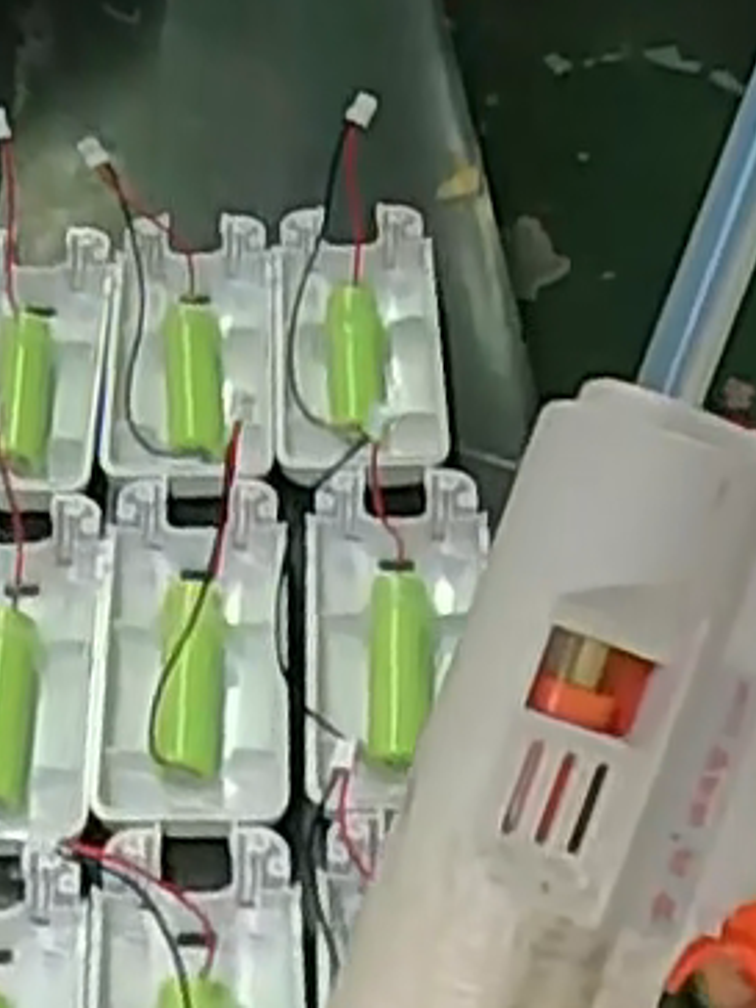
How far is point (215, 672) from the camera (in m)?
0.393
